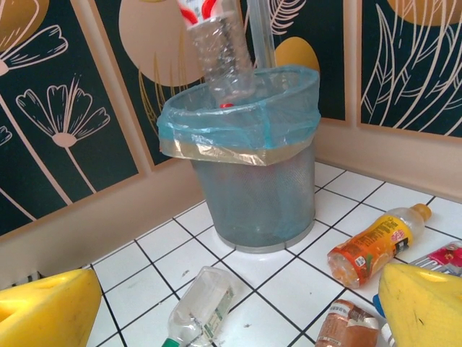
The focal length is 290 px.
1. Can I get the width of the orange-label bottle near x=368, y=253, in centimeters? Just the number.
5.5
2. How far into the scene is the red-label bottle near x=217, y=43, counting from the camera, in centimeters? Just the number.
38.7
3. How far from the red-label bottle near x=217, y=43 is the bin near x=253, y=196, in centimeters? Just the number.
22.4
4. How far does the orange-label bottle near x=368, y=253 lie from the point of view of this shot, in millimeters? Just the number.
409
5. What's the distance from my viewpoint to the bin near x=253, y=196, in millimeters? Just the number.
441
